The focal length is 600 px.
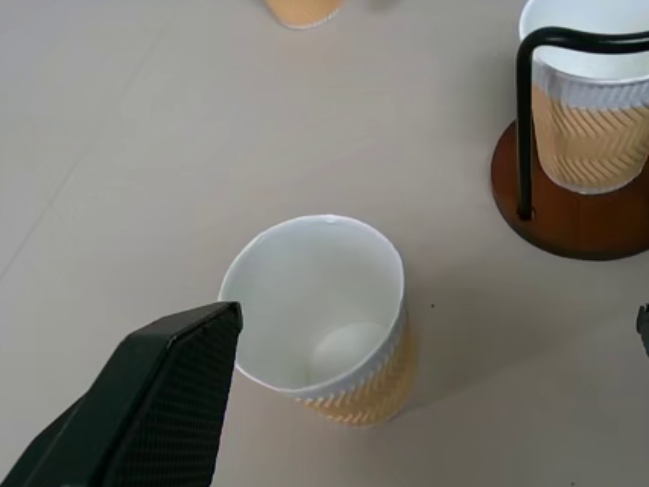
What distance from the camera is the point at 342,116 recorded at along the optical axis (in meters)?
0.387

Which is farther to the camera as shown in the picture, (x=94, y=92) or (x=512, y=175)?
(x=94, y=92)

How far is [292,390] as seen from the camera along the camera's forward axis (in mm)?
204

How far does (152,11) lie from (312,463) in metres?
0.390

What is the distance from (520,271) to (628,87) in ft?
0.353

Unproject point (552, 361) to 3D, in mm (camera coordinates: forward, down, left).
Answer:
(270, 55, -107)

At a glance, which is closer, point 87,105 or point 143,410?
point 143,410

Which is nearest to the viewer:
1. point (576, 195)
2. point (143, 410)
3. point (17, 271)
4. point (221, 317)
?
point (143, 410)

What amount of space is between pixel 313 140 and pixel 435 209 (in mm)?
96

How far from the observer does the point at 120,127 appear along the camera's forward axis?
0.442 meters

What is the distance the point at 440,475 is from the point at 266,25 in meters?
0.342

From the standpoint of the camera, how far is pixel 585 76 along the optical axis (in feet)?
0.754

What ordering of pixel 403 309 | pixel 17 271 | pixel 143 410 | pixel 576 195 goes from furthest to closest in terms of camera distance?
pixel 17 271, pixel 576 195, pixel 403 309, pixel 143 410

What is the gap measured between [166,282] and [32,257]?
105 mm

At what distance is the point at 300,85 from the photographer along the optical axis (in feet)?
1.350

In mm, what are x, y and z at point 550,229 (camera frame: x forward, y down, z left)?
(295, -7, -115)

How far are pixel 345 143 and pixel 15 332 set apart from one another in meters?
0.231

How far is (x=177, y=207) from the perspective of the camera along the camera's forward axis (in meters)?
0.388

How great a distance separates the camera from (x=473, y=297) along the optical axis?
0.299 metres

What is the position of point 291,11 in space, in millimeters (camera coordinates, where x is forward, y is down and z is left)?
(431, -162, 22)

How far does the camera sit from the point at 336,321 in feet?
0.966

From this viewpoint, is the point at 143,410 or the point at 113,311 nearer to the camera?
the point at 143,410

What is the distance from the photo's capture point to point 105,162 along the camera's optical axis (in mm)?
428
